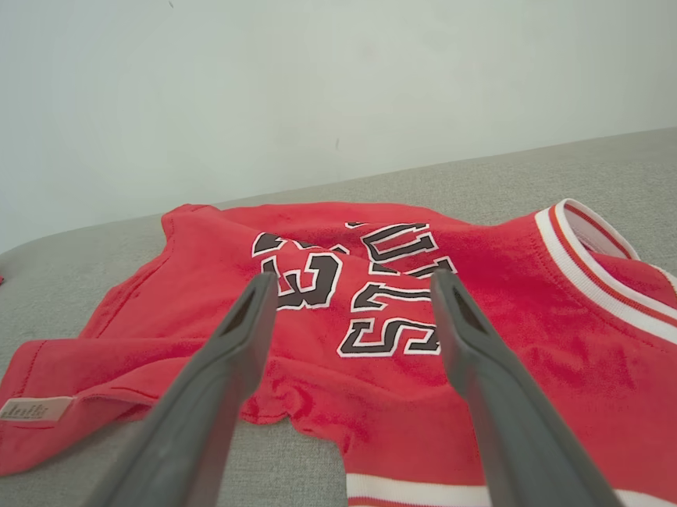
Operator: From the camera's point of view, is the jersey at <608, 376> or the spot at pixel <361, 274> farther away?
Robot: The spot at pixel <361, 274>.
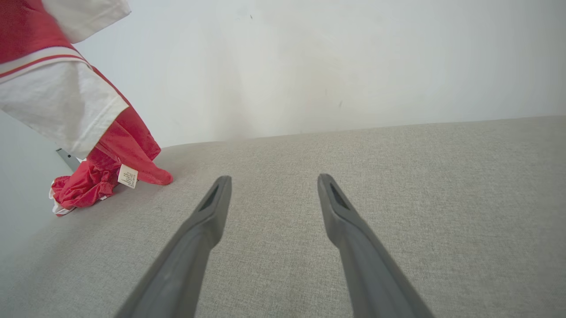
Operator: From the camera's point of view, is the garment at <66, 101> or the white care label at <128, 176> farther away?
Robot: The white care label.
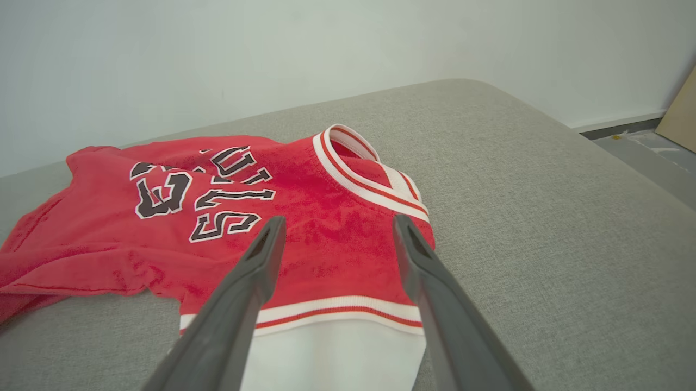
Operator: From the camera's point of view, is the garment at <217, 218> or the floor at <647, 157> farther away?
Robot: The floor.
